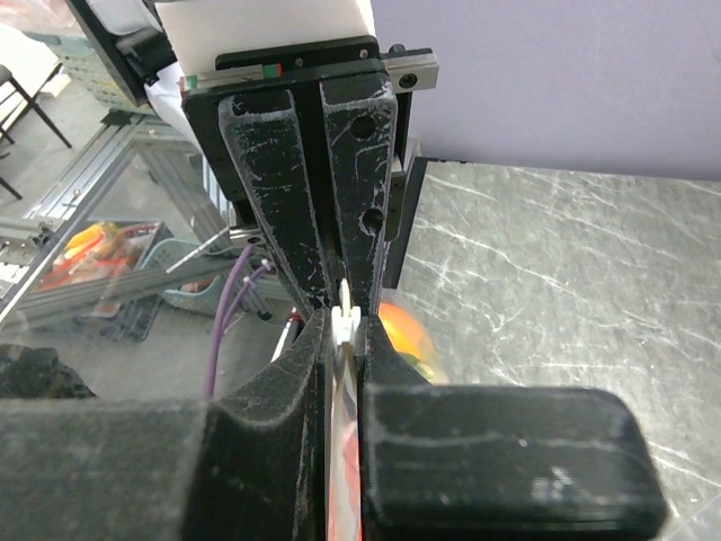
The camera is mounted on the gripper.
1. Is the point at x=652, y=379 farther from the camera than the point at x=353, y=227, or is it the other way around? Use a full sentence.
Of the pair the point at x=652, y=379 and the point at x=353, y=227, the one farther out is the point at x=652, y=379.
2. Depth check: is the point at x=263, y=344 in front of the point at x=564, y=324 from the camera's point of view? True or false?
False.
3. Checking: how far is the point at x=702, y=366 from my camera right now in cm? Use a full sentence.
From the lens, the point at x=702, y=366 is about 43 centimeters away.
4. distance camera the point at x=527, y=363
Measure in cm. Use a full sentence.
Measured from the camera, the point at x=527, y=363 is 46 centimeters away.
5. What is the distance between the camera and the point at x=267, y=302 in cm? Use a full sentence.
Seen from the camera, the point at x=267, y=302 lies at a depth of 139 centimeters.
